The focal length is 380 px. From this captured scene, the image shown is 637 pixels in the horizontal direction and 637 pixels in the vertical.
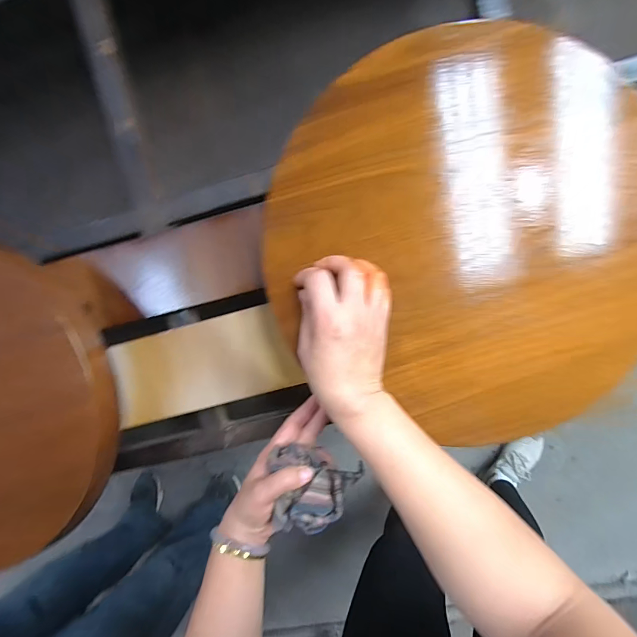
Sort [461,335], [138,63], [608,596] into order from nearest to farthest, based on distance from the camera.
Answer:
1. [461,335]
2. [138,63]
3. [608,596]

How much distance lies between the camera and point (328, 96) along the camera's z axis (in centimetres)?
38.7

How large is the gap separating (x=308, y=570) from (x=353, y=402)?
124.8 centimetres

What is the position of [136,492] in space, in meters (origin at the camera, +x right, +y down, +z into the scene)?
(-0.601, 0.577, 1.246)

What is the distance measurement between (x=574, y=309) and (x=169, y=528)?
50.83 inches

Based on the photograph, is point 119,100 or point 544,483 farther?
point 544,483

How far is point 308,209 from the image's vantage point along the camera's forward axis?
0.394 metres

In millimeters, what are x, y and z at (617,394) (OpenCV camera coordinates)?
(901, 231, 1092)

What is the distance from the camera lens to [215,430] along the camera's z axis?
0.543m

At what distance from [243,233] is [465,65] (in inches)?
12.15

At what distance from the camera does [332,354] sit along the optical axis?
33.8 centimetres

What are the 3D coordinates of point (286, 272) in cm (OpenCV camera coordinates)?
(-3.2, -4.6, 40.0)

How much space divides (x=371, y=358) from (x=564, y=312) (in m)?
0.202

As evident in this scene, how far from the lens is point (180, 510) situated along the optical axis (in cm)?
120.5

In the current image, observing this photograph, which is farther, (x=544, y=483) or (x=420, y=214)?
(x=544, y=483)

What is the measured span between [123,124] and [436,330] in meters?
0.493

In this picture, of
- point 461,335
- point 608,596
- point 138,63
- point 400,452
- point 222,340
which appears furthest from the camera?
point 608,596

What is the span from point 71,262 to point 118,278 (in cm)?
5.4

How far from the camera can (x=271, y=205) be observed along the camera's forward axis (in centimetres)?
39.3

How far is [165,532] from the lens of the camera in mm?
1167

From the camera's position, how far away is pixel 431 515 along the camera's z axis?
1.004 ft

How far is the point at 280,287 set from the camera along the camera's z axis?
15.87 inches

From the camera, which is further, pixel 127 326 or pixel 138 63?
pixel 138 63
